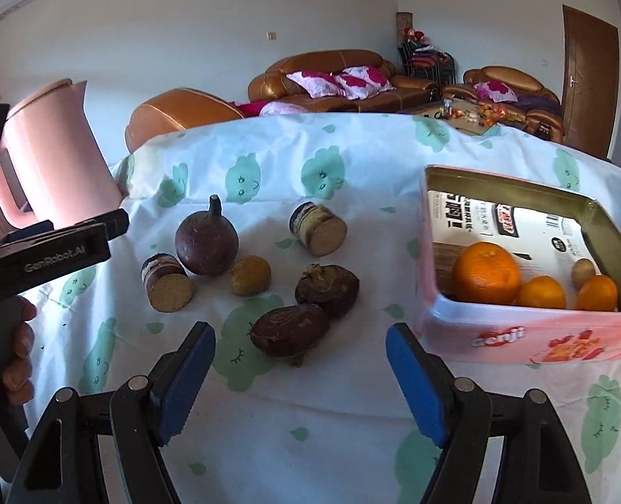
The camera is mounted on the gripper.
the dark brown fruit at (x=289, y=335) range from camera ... 132 mm
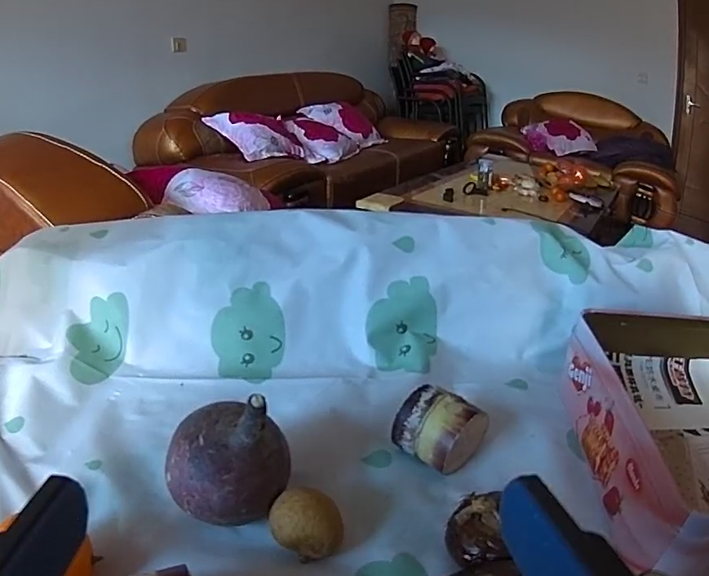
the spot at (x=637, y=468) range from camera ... 166 mm
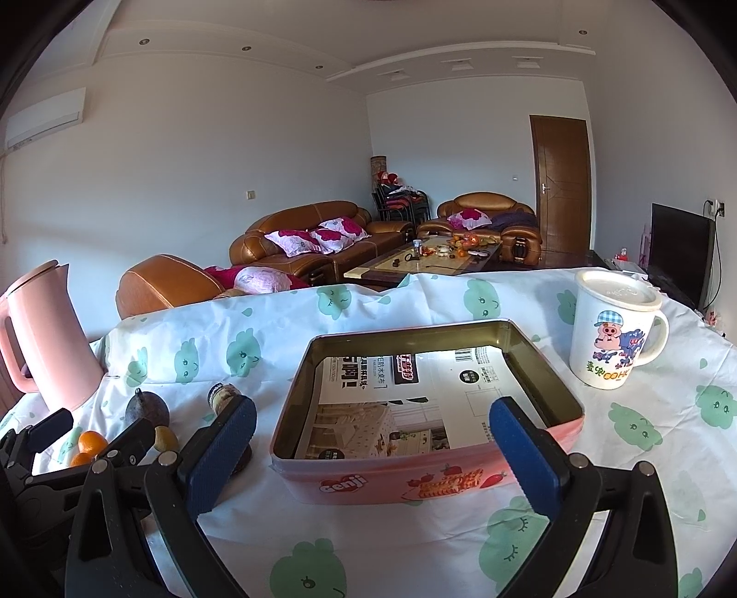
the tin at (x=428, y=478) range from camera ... 140 mm
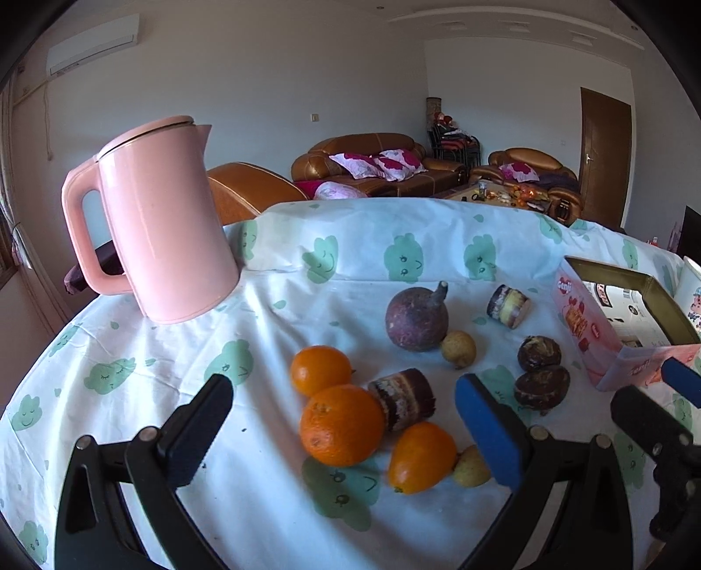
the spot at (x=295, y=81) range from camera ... 1976 mm
